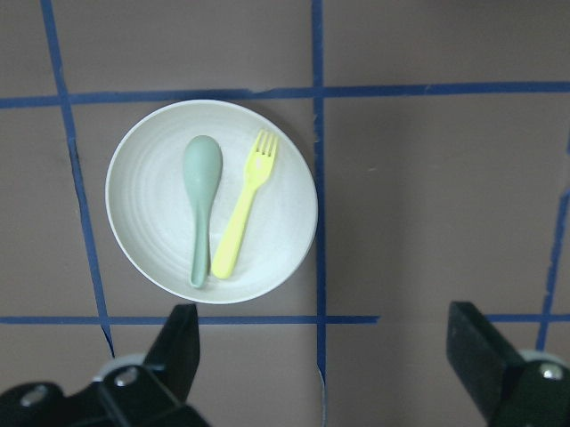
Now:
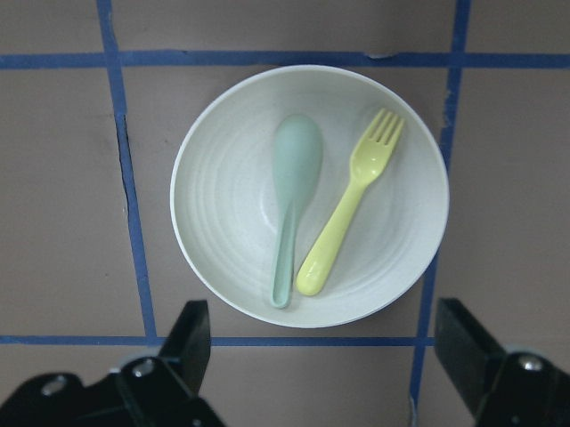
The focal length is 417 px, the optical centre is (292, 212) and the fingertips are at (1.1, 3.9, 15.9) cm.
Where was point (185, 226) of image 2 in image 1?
[120, 223]
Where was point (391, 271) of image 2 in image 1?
[284, 257]
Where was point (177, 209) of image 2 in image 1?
[112, 209]
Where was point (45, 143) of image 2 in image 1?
[17, 162]
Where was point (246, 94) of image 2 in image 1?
[160, 121]
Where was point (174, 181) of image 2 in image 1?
[107, 187]
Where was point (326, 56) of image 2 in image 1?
[219, 92]
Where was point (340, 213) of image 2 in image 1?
[239, 211]
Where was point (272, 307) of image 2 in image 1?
[192, 287]
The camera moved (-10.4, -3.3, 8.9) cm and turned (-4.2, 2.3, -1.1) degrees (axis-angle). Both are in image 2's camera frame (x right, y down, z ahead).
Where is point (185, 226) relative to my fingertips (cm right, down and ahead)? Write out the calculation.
In image 1: (120, 223)
Lens distortion: small
Corrected for the turn = (120, 223) rotated by (4.2, -2.3, 1.1) degrees = (100, 189)
Disparity in x = 100 - 185 = -85 px
Pixels from centre = 100 - 292 = -192 px
Depth = (focal length * move right - pixels from centre * move ahead) / disparity = (417 * (-10.4) - (-192) * 8.9) / (-85) = (-4336.8 - (-1708.8)) / (-85) = -2628 / (-85) = 30.9 cm
Right of the camera = (x - centre x) * depth / focal length = (185 - 292) * 30.9 / 417 = -7.9 cm
Down from the camera = (y - centre y) * depth / focal length = (226 - 212) * 30.9 / 417 = 1.0 cm
Offset = (right, down, depth) - fingertips = (-7.9, 1.0, 30.9) - (1.1, 3.9, 15.9) = (-9.0, -2.9, 15.0) cm
Between the fingers? no
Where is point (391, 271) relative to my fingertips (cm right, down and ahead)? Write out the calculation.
In image 1: (284, 257)
Lens distortion: small
Corrected for the turn = (284, 257) rotated by (4.2, -2.3, 1.1) degrees = (267, 226)
Disparity in x = 267 - 391 = -124 px
Pixels from centre = 267 - 292 = -25 px
Depth = (focal length * move right - pixels from centre * move ahead) / disparity = (417 * (-10.4) - (-25) * 8.9) / (-124) = (-4336.8 - (-222.5)) / (-124) = -4114.3 / (-124) = 33.2 cm
Right of the camera = (x - centre x) * depth / focal length = (391 - 292) * 33.2 / 417 = 7.9 cm
Down from the camera = (y - centre y) * depth / focal length = (271 - 212) * 33.2 / 417 = 4.7 cm
Offset = (right, down, depth) - fingertips = (7.9, 4.7, 33.2) - (1.1, 3.9, 15.9) = (6.8, 0.8, 17.3) cm
Between the fingers? no
